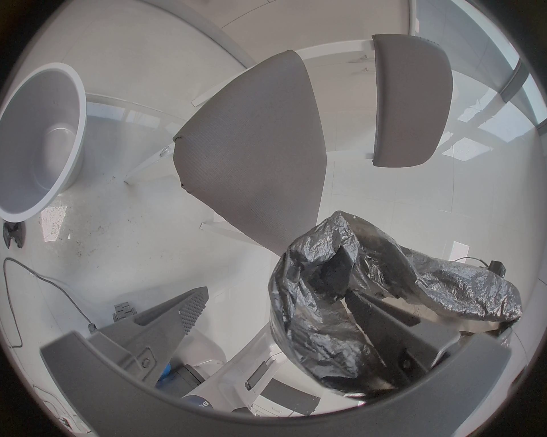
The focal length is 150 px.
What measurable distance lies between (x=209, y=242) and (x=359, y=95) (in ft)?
3.68

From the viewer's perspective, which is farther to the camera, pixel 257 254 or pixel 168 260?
pixel 257 254

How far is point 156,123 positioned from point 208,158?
486mm

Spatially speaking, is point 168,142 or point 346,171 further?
point 346,171

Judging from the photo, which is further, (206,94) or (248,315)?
(248,315)

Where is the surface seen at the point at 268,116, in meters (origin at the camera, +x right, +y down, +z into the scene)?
(-0.005, -0.111, 0.140)

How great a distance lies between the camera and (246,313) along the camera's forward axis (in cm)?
95.3

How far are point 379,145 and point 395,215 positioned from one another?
2.046 ft

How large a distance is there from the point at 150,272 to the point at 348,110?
134.5 centimetres

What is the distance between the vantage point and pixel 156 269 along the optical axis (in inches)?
16.72

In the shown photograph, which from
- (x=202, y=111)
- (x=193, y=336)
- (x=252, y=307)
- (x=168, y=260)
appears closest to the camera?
(x=202, y=111)

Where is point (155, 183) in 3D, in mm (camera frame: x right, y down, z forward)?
(-381, -114, 393)

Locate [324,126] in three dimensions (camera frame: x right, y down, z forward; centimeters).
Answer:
(35.6, -64.0, 88.4)

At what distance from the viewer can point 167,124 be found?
376 millimetres

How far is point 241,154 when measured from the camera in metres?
0.12

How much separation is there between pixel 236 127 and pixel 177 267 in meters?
0.59

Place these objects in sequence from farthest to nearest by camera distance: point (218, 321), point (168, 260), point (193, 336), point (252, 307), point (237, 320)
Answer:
point (252, 307), point (237, 320), point (218, 321), point (168, 260), point (193, 336)

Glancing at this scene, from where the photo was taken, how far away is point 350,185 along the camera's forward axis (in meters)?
0.87

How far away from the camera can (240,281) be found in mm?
846

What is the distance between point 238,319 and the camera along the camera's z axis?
877 mm

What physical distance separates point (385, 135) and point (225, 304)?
1034 millimetres

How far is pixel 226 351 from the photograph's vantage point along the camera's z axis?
0.81 m

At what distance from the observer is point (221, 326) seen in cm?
74.1
